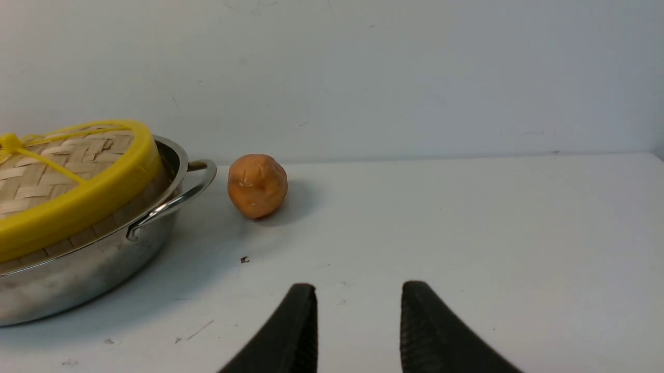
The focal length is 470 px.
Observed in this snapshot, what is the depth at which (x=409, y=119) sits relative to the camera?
1.852 feet

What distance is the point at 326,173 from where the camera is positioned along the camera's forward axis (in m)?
0.57

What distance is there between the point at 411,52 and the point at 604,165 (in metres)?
0.25

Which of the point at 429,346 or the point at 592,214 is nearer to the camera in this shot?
the point at 429,346

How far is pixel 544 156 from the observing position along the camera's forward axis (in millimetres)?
560

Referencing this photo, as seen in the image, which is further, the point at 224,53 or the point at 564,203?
the point at 224,53

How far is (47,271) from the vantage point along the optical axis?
1.072ft

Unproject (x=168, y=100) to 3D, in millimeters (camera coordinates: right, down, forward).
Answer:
(-213, -117, 583)

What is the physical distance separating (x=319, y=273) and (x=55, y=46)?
16.80 inches

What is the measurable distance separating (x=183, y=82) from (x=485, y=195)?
37.4 centimetres

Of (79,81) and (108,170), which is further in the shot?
(79,81)

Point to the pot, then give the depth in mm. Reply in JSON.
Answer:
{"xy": [78, 274], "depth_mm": 345}

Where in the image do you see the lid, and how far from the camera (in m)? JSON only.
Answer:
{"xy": [78, 202], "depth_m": 0.338}

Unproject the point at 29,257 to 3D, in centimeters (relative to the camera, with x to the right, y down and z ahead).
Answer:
(-21.8, 4.3, 32.9)

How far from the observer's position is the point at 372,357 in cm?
32.6

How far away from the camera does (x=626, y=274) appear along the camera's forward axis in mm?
376

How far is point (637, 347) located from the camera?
1.033 ft

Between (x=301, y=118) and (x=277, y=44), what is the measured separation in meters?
0.09

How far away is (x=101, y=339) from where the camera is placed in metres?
0.36
